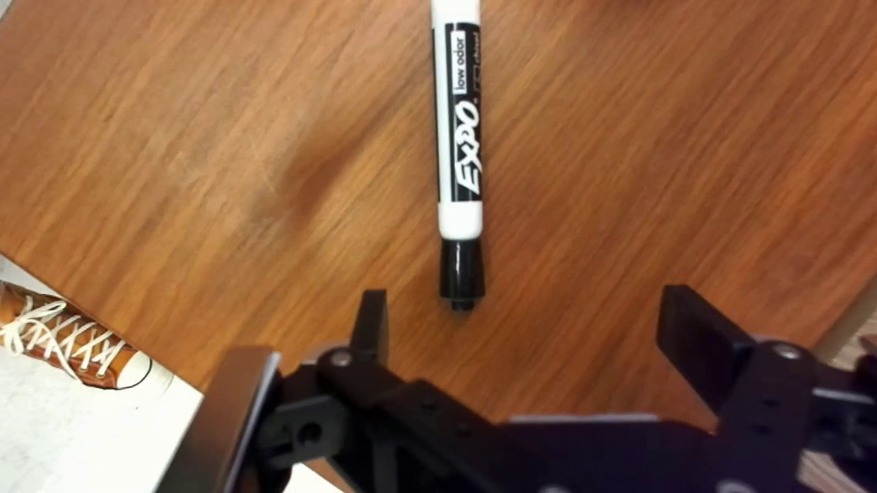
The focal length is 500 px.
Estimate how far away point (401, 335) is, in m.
0.208
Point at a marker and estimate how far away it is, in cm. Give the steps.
Location: (458, 114)
Opposite edges: (438, 155), (480, 154)
Size in the image = sqrt((480 - 438)^2 + (155 - 154)^2) = 42 px
Real size ≈ 1.6 cm
Distance = focal length * real size / size in the image = 500 * 1.6 / 42 = 19.0 cm
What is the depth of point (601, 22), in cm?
19.2
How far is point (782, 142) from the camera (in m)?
0.198
